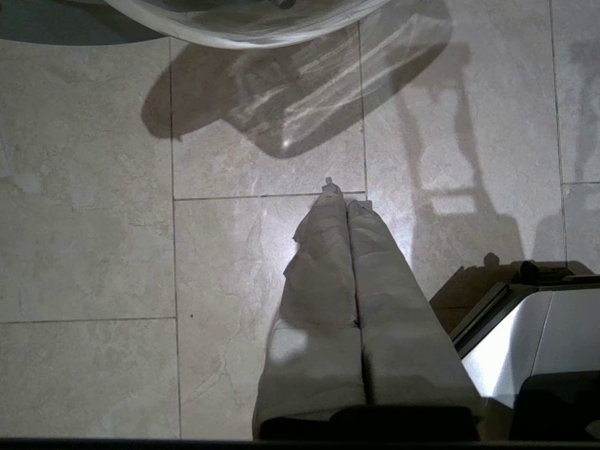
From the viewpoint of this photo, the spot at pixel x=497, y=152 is 701 mm away.
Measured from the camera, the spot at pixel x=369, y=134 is 712 mm away.
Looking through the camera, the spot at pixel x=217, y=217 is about 717 mm away.
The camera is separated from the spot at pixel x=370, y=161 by 710 mm.
